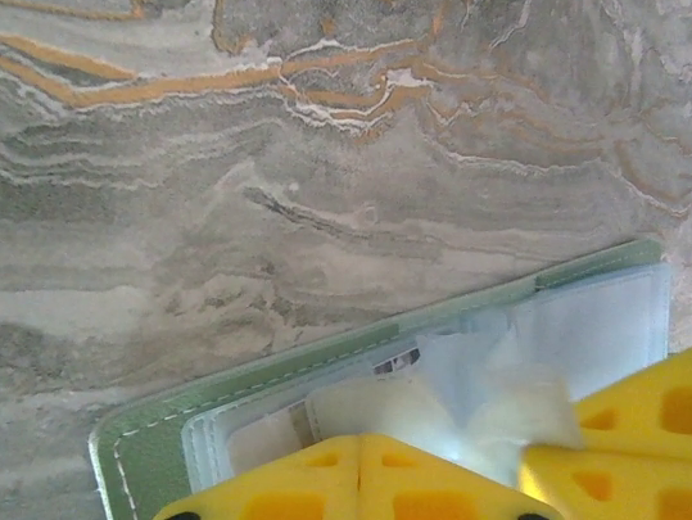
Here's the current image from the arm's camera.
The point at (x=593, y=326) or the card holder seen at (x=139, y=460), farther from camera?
the point at (x=593, y=326)

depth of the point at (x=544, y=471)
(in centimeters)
around 8.2 cm

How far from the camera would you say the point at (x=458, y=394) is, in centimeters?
around 11.3 cm

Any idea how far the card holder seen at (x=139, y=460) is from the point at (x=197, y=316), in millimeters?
around 25 mm

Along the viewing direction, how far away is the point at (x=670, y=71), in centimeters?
around 15.3 cm

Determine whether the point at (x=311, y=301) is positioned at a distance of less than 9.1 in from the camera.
yep

